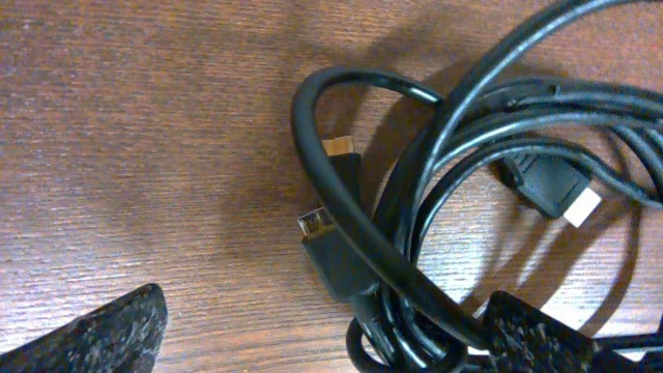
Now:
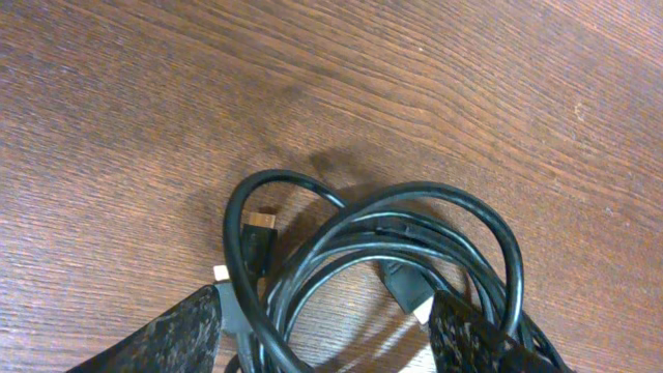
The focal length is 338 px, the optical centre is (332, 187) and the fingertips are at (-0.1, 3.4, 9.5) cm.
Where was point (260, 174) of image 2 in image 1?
[319, 74]
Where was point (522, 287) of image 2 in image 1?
out of view
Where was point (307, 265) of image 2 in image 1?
[428, 178]
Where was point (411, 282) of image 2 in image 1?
[552, 176]
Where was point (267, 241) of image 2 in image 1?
[353, 171]
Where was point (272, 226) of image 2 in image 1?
[352, 150]
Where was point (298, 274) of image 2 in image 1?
[419, 191]
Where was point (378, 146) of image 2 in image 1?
[459, 6]
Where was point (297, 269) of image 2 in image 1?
[418, 186]
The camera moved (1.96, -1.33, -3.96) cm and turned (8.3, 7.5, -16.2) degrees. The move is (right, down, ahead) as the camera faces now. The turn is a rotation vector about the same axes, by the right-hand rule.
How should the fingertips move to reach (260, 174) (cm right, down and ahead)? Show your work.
Same point in image 1: (319, 74)
Lens distortion: small
With the camera's turn undone = (319, 74) rotated by (-8.3, -7.5, 16.2) degrees = (301, 120)
Disparity in y = 120 - 174 = -54 px
Pixels from centre = 120 - 187 = -67 px
Depth = (focal length · move down - pixels from centre · move ahead) / disparity = (338 · (-1.33) - (-67) · (-3.96)) / (-54) = (-449.54 - 265.32) / (-54) = -714.86 / (-54) = 13.2 cm
Right of the camera = (x - centre x) · depth / focal length = (260 - 332) · 13.2 / 338 = -2.8 cm
Down from the camera = (y - centre y) · depth / focal length = (174 - 187) · 13.2 / 338 = -0.5 cm
From the fingertips = (right, down, depth) - fingertips = (-2.8, -0.5, 13.2) - (-0.1, 3.4, 9.5) = (-2.7, -3.9, 3.7) cm
If I closed now, would that point be between the fingertips? no
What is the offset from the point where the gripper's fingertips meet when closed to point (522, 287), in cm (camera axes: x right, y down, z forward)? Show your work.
Same point in image 1: out of view, so can't triangulate
Depth by eye ≈ 12.1 cm
Right of the camera = (x - centre x) · depth / focal length = (522 - 332) · 12.1 / 338 = 6.8 cm
Down from the camera = (y - centre y) · depth / focal length = (287 - 187) · 12.1 / 338 = 3.6 cm
From the fingertips = (right, down, depth) - fingertips = (6.8, 3.6, 12.1) - (-0.1, 3.4, 9.5) = (6.9, 0.2, 2.6) cm
If I closed now, would that point be between the fingertips? no
